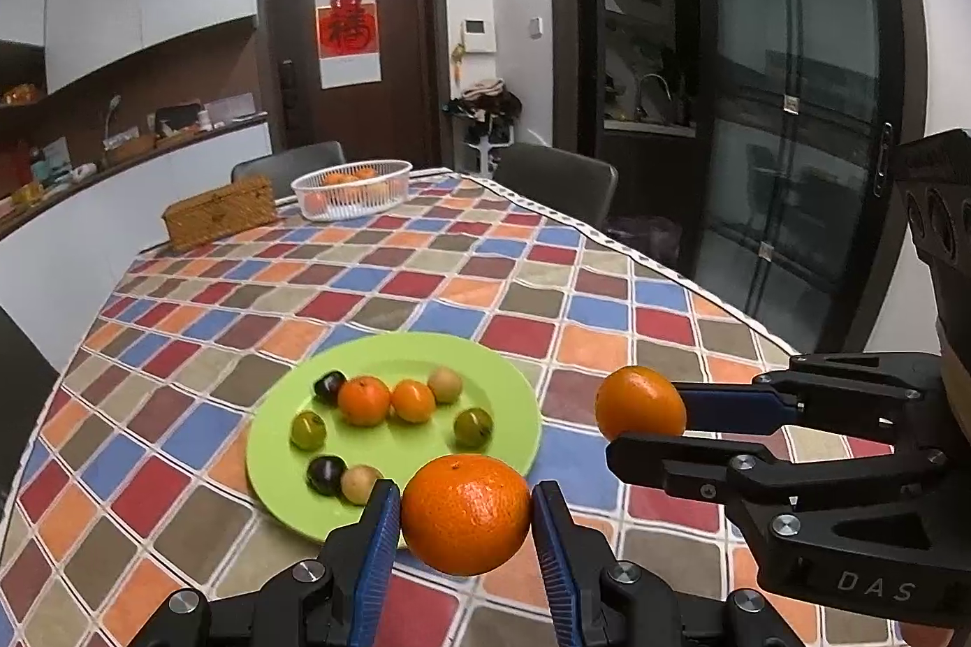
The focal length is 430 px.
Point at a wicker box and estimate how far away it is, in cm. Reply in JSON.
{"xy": [243, 205], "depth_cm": 77.2}
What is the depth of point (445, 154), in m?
2.150
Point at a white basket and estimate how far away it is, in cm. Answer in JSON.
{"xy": [371, 196], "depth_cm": 79.9}
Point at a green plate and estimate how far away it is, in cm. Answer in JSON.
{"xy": [398, 448], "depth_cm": 30.6}
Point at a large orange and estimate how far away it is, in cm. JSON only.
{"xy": [468, 505], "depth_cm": 11.3}
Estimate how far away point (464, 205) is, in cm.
80.8
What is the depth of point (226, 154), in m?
1.450
